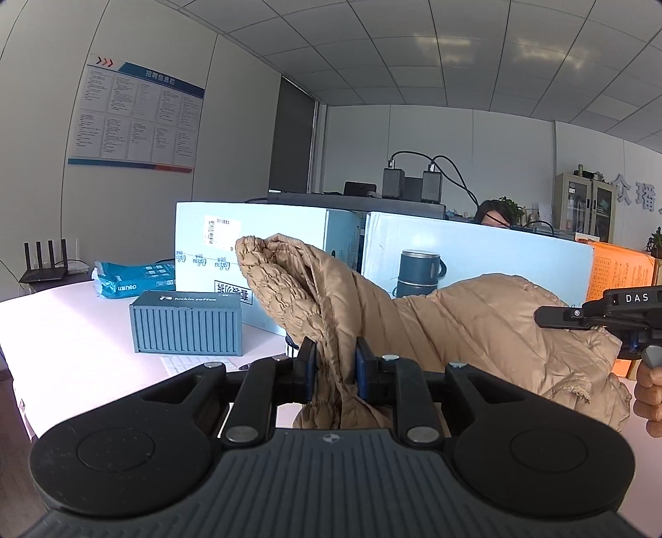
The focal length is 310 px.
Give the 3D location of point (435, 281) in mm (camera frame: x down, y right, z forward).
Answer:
(17, 161, 464)

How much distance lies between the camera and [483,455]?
5.0 centimetres

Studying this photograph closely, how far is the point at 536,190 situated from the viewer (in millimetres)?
3352

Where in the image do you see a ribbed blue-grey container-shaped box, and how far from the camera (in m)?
(186,327), 0.507 m

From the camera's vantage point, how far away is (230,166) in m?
2.80

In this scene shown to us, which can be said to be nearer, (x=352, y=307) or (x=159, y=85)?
(x=352, y=307)

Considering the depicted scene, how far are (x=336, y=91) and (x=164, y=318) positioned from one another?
409.9 centimetres

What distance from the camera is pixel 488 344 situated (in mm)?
212

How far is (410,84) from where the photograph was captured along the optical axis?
3.18 meters

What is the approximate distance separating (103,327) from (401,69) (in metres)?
3.48

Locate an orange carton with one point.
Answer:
(617, 273)

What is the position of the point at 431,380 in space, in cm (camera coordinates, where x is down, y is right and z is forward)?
(3.5, 3.2, 9.1)

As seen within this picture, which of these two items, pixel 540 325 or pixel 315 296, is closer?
pixel 315 296

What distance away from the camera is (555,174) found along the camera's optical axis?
316.6cm

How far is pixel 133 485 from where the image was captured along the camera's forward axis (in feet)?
0.13

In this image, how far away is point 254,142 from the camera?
3.04 meters

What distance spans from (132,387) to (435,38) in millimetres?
3027

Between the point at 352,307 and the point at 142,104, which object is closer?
the point at 352,307

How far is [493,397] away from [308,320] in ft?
0.30
